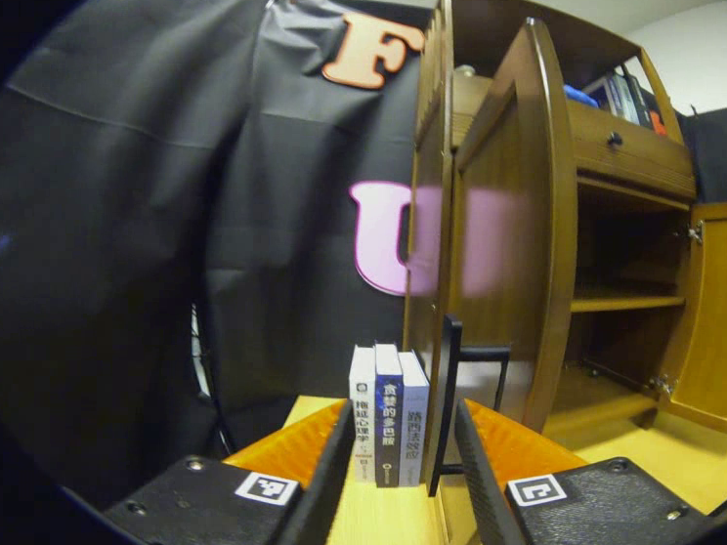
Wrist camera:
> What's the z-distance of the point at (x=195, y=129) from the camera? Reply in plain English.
Roughly 38.6 centimeters.
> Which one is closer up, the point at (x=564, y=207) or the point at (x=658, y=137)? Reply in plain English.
the point at (x=564, y=207)
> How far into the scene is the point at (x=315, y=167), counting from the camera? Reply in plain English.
Maybe 61.5 centimeters.
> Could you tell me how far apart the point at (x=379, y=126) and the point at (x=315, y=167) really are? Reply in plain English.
roughly 21.1 centimeters
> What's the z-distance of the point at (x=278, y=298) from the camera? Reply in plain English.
I'd estimate 61.4 centimeters.
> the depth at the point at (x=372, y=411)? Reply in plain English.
Roughly 38.9 centimeters from the viewpoint.
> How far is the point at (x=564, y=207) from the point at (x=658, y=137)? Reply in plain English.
About 57.0 centimeters apart.
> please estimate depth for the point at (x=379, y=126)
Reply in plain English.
67.5 centimeters.
